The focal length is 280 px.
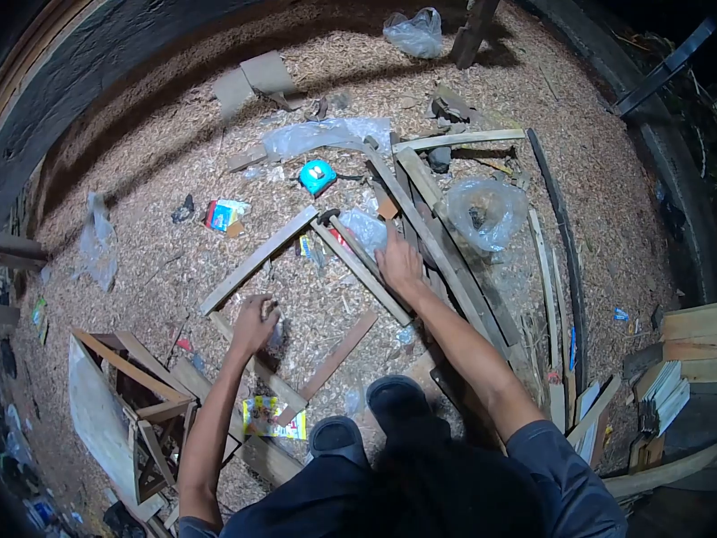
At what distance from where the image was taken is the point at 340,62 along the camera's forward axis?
640mm

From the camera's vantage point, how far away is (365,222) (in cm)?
60.7

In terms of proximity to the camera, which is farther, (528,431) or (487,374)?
(487,374)

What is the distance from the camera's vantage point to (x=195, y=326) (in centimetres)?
57.4

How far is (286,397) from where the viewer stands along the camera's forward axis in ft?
1.741

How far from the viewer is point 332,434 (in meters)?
0.505

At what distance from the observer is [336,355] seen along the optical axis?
0.583 meters

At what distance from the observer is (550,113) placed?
68.3 centimetres

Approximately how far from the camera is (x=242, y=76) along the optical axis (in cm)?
59.5

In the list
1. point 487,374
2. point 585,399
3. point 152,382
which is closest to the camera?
point 487,374

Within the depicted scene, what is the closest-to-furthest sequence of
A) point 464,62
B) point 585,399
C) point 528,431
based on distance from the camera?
point 528,431 → point 585,399 → point 464,62

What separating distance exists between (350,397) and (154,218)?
2.266ft

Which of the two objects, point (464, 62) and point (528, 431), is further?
point (464, 62)

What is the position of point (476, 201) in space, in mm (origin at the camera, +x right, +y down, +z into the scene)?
(296, -171, 636)

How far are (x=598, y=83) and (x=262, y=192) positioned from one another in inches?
73.74

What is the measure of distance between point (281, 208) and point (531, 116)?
84.1 centimetres

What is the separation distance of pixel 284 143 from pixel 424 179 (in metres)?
0.370

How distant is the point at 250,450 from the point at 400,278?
52.8cm

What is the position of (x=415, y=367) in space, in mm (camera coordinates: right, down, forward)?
(125, 219, 576)

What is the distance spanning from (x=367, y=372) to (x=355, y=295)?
174mm

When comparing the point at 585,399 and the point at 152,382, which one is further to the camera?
the point at 585,399

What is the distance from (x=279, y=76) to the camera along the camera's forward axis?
0.608m

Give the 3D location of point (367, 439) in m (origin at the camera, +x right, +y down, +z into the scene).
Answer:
(0.019, 0.387, 0.541)
